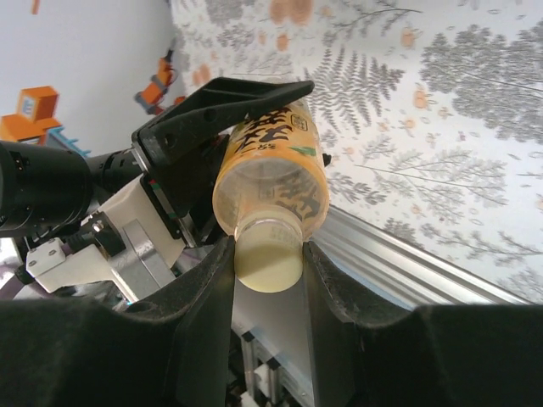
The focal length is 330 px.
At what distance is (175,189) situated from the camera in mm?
211

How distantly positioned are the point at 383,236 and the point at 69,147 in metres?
0.629

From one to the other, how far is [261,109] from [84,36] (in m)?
0.601

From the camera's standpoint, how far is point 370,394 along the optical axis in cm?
6.1

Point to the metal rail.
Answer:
(425, 262)

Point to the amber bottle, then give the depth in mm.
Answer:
(277, 165), 160 mm

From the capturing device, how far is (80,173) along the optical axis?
23.5 centimetres

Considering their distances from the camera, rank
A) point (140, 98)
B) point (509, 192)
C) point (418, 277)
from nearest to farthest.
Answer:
point (509, 192) < point (418, 277) < point (140, 98)

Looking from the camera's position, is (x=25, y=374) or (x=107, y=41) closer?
(x=25, y=374)

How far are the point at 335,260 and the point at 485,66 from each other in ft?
1.075

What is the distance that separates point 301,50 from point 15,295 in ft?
1.283

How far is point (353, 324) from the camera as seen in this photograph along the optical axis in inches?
2.52

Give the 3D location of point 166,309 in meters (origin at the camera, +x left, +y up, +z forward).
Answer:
(0.023, -0.023, 0.071)

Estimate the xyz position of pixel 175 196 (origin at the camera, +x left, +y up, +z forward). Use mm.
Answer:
(62, 4, 211)

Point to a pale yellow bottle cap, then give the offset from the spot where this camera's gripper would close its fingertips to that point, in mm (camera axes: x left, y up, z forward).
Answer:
[268,261], offset (0, -5, -13)

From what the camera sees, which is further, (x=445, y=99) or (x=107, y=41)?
(x=107, y=41)

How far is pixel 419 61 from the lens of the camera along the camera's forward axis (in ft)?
1.029

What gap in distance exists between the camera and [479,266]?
0.337 meters

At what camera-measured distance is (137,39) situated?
691mm

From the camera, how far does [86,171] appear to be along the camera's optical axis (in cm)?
24.1
